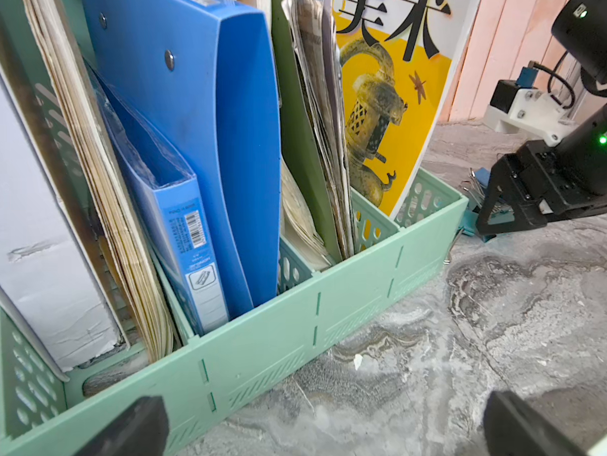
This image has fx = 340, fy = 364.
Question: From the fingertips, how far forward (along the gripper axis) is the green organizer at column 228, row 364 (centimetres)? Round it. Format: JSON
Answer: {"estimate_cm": 8}

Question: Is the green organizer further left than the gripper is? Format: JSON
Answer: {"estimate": true}

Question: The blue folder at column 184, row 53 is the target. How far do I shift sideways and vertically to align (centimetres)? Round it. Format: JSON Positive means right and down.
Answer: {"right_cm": -6, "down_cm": -8}

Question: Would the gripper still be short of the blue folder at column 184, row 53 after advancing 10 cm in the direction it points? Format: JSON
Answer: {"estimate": false}

